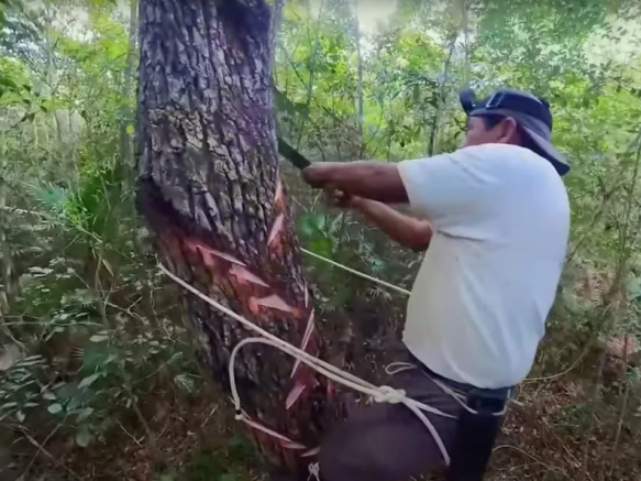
### Relative to the camera, is the point at column 317, row 36 nearer than the white rope at column 317, row 367? True or false?
false

### Relative to the camera, is the point at column 333, row 44 nearer than the white t-shirt? True or false?
false

### Relative to the camera, is the point at column 527, row 396 nearer than the point at column 155, row 19? True or false?
false

### Depth of the dark cap from the viewer?
approximately 2.18m

### I'd like to know the distance between the dark cap at column 525, row 118 and the white rope at column 317, row 367.
approximately 0.77m

### What's the distance between the point at column 333, row 44 and the white t-shirt at column 485, row 261?
approximately 0.98m

